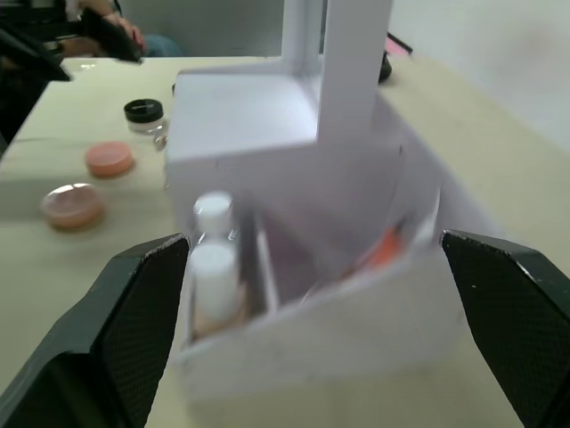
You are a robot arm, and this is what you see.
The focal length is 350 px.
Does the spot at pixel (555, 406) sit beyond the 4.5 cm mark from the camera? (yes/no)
Yes.
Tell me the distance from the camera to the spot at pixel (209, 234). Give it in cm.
Roughly 22.6 cm.
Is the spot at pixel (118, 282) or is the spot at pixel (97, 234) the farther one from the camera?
The spot at pixel (97, 234) sits farther back.
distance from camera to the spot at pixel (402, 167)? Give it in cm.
29.6 cm.
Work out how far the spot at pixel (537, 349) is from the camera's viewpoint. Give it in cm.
Close to 6.4 cm.
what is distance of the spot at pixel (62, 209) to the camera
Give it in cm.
It's roughly 36.6 cm from the lens.
